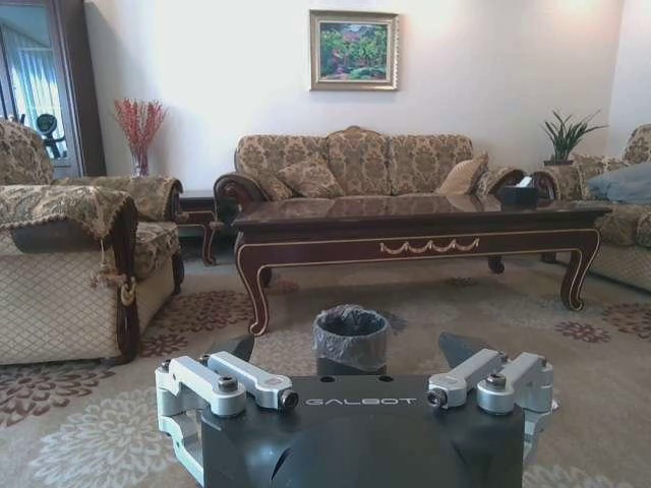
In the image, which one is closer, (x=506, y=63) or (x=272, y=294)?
(x=272, y=294)

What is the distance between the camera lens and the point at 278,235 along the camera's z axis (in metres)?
1.65

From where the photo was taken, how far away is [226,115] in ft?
11.39

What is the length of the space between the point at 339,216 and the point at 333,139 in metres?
1.90

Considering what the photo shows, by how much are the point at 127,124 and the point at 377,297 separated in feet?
8.05

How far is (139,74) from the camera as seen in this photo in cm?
331.3

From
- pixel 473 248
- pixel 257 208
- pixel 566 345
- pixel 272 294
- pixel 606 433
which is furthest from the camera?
pixel 272 294

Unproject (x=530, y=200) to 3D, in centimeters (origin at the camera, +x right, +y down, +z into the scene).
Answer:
(99.8, -24.2, 196.8)

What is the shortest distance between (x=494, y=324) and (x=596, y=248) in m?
0.62

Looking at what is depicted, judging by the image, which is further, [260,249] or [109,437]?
[260,249]

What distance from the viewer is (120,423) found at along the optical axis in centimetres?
116.1

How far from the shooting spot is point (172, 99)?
3.39 m

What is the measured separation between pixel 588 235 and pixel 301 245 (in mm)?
1332

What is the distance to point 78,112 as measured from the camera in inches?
117.03

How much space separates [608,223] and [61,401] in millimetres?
2660

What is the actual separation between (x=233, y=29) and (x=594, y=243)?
10.146ft

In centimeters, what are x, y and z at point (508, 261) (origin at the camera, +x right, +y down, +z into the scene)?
(122.3, 8.1, 271.6)

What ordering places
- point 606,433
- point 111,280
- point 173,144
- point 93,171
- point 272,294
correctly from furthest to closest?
point 173,144, point 93,171, point 272,294, point 111,280, point 606,433

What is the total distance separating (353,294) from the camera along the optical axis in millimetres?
2262

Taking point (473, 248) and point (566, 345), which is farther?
point (473, 248)

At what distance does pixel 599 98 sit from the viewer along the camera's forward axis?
3.87 meters

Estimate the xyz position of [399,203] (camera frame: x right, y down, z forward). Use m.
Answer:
(0.367, -0.237, 2.065)

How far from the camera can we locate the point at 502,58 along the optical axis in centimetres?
367.1
